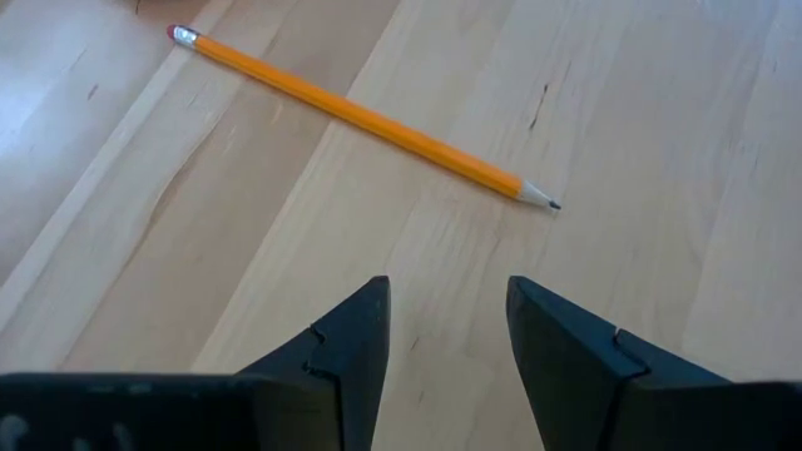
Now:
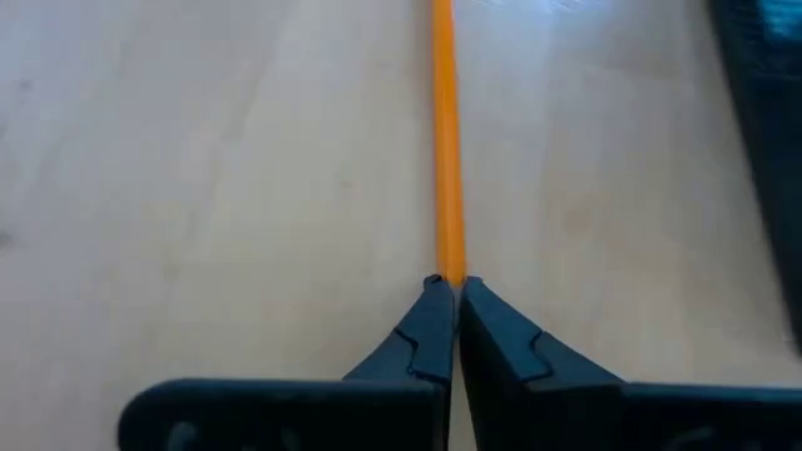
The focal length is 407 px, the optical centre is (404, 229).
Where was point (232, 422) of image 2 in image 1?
on the gripper
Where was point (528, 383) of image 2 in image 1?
on the gripper
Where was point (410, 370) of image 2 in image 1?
on the gripper
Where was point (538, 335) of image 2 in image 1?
on the gripper
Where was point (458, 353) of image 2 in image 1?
on the gripper
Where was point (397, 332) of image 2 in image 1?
on the gripper
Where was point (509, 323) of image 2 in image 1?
on the gripper
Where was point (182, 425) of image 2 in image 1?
on the gripper
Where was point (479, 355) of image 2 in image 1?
on the gripper
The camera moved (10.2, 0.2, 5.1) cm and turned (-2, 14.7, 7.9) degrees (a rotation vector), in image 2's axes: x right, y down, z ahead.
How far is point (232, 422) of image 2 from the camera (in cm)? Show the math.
Match in image 1: it moves with the camera, so can't triangulate
Depth ≈ 3.6 cm
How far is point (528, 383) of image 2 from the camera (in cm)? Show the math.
Match in image 1: it moves with the camera, so can't triangulate
Depth ≈ 5.6 cm
